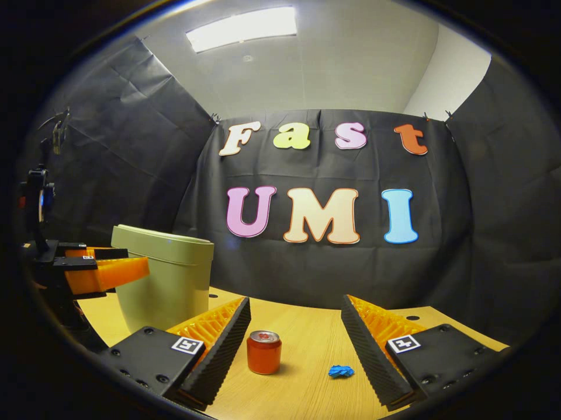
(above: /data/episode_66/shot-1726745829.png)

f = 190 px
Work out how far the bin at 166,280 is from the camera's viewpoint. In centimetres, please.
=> 24.7
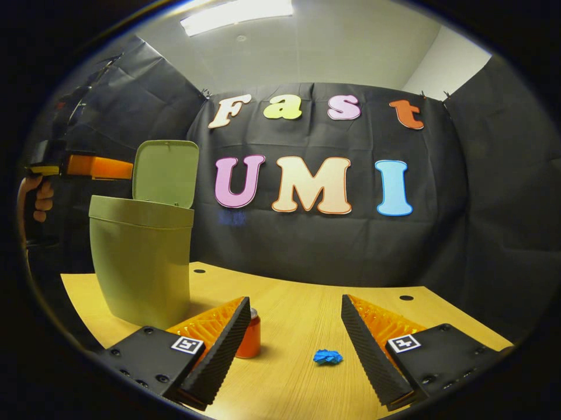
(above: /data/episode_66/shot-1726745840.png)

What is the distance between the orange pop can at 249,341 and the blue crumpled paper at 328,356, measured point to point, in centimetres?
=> 13.8
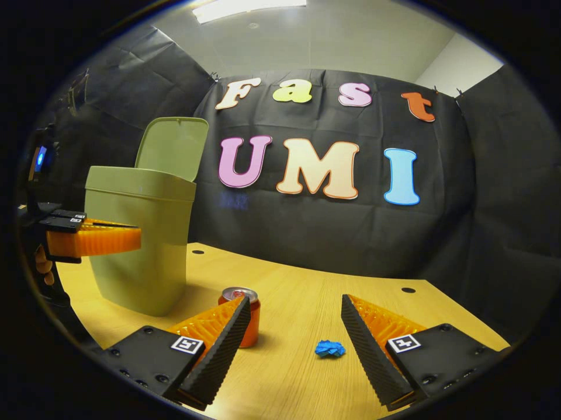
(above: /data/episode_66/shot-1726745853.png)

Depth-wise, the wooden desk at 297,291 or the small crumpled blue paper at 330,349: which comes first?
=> small crumpled blue paper
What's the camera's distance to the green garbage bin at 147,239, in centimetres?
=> 22.7
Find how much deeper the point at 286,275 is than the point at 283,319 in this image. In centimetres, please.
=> 29.5
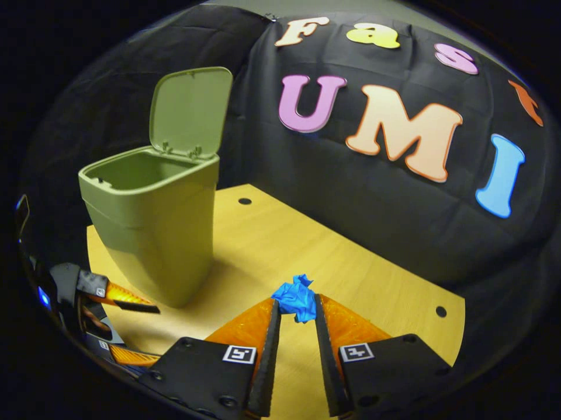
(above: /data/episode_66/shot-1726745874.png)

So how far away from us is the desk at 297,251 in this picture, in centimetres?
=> 53.8
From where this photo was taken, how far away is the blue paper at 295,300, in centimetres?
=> 12.7
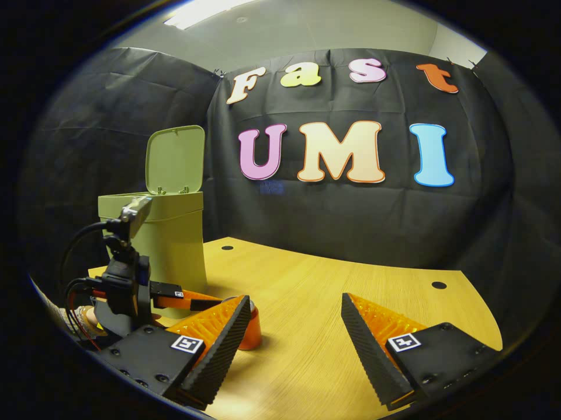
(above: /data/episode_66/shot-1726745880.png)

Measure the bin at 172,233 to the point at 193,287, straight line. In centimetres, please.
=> 16.3
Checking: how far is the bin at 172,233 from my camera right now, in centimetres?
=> 28.4
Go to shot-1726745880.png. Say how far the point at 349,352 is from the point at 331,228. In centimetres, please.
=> 54.2
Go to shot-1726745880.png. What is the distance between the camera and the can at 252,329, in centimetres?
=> 23.6
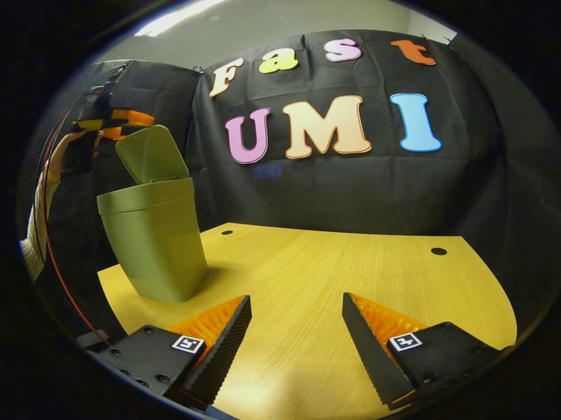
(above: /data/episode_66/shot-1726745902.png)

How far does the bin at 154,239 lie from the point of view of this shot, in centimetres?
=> 28.9
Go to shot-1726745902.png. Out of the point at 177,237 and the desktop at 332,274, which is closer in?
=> point at 177,237
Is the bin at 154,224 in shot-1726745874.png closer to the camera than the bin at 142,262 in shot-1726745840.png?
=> Yes.
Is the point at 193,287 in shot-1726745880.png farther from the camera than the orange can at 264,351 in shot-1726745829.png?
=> Yes.
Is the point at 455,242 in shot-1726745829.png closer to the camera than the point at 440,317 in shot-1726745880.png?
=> No.
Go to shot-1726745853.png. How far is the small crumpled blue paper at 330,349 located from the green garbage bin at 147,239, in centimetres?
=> 33.8
